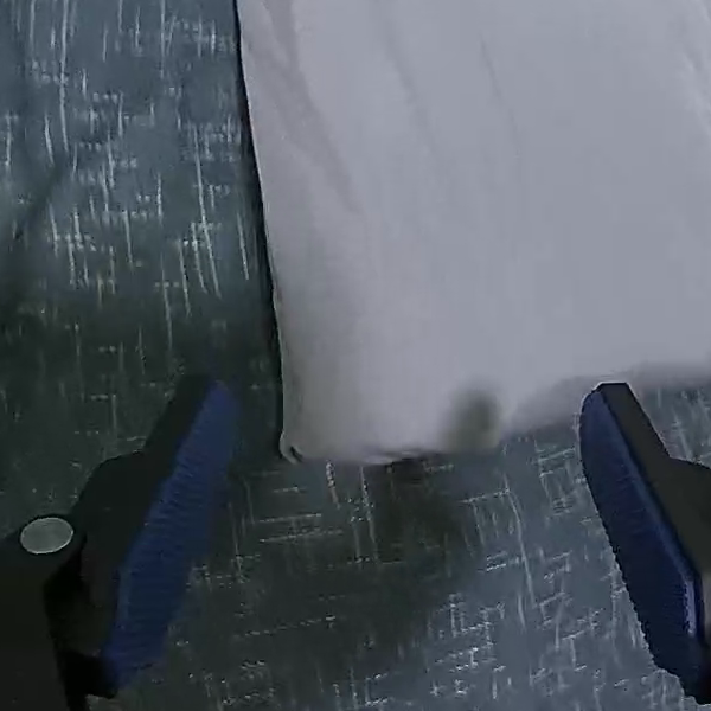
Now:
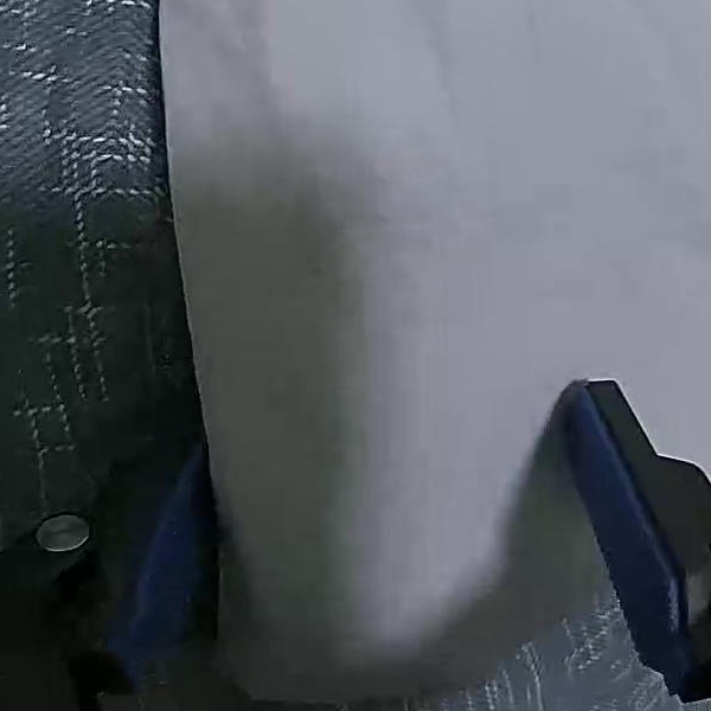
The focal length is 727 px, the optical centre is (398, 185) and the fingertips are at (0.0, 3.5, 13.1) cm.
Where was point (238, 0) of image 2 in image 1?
[287, 52]
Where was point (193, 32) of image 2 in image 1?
[263, 67]
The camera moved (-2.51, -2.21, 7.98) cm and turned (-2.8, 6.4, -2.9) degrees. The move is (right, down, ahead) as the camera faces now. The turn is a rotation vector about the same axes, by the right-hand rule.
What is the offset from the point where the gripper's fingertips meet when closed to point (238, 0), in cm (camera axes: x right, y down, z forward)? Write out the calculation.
In image 1: (287, 52)
Lens distortion: too large to triangulate
Depth: about 11.4 cm
Right of the camera = (x - centre x) * depth / focal length = (238 - 398) * 11.4 / 727 = -2.5 cm
Down from the camera = (y - centre y) * depth / focal length = (0 - 185) * 11.4 / 727 = -2.9 cm
Offset = (right, down, depth) - fingertips = (-2.5, -2.9, 11.4) - (0.0, 3.5, 13.1) = (-2.5, -6.4, -1.7) cm
Would the fingertips close on that exact spot? no
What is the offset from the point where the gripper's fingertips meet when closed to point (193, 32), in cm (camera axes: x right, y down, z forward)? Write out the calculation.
In image 1: (263, 67)
Lens distortion: too large to triangulate
Depth: about 11.5 cm
Right of the camera: about -3.4 cm
Down from the camera: about -2.5 cm
Offset = (right, down, depth) - fingertips = (-3.4, -2.5, 11.5) - (0.0, 3.5, 13.1) = (-3.4, -6.0, -1.6) cm
Would the fingertips close on that exact spot? no
